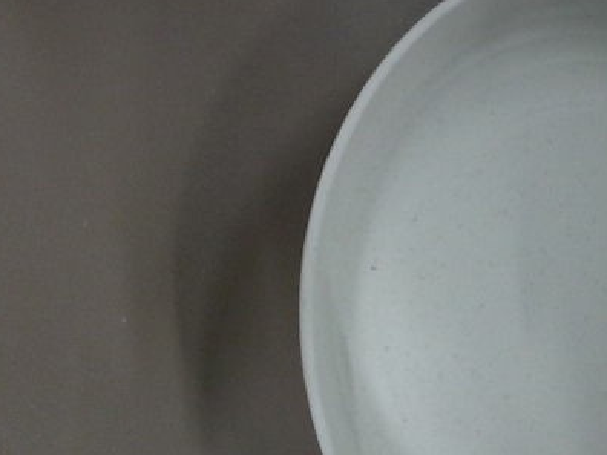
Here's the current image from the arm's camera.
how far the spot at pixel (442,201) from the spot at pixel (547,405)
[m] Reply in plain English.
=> Roughly 0.068 meters in a straight line.
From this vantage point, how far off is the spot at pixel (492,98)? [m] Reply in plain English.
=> About 0.214 meters.
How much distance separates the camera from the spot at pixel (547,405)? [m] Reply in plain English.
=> That's 0.217 meters.
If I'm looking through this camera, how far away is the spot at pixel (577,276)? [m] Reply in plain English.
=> Roughly 0.219 meters.
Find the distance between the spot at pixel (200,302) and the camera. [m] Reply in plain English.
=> Looks like 0.194 meters.
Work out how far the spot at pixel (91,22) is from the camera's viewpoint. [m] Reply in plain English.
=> About 0.188 meters from the camera.
